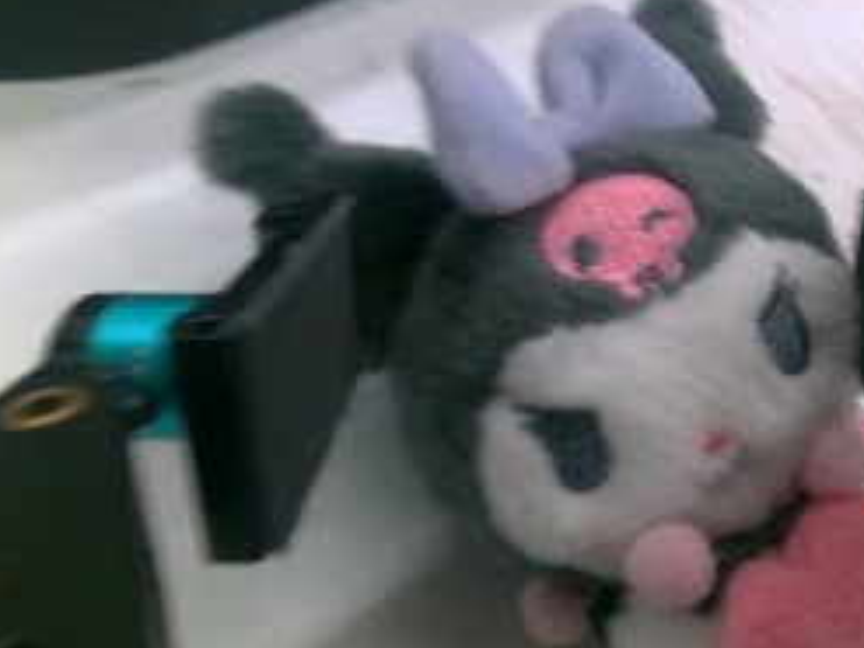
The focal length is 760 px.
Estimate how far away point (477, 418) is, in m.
0.09
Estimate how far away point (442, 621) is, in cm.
11.7
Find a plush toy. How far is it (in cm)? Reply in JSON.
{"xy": [606, 299], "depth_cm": 8.5}
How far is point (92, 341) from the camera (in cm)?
7.6
